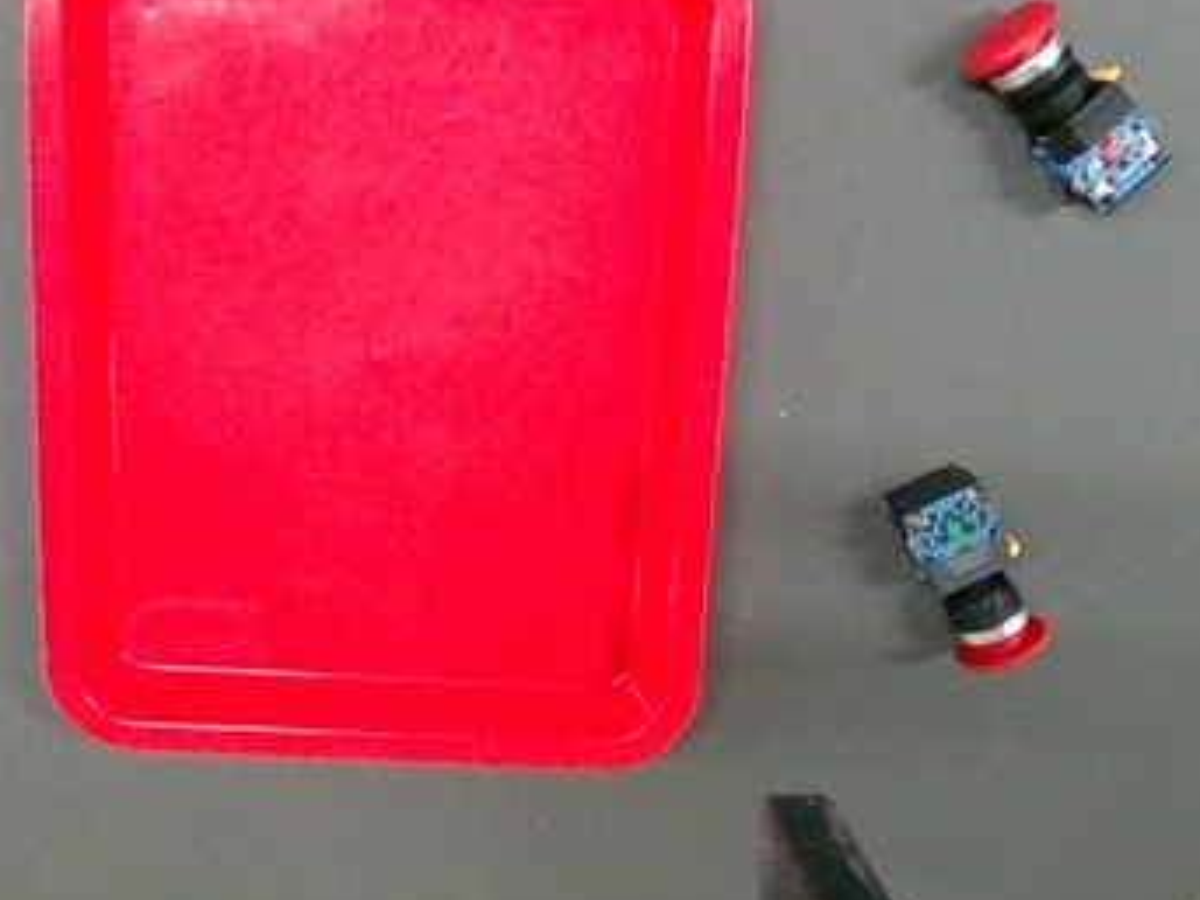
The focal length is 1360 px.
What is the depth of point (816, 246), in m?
0.533
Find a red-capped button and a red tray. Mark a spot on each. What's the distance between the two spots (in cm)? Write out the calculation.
Red-capped button: at (1023, 29), depth ≈ 48.9 cm
Red tray: at (386, 176), depth ≈ 52.6 cm
Difference in the image plane ≈ 23.7 cm
Depth difference = 52.6 - 48.9 = 3.7 cm
Straight-line distance = sqrt(difference in the image plane^2 + depth difference^2) = sqrt(23.7^2 + 3.7^2) = 24.0 cm
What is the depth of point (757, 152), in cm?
52.5
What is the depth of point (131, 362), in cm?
54.3
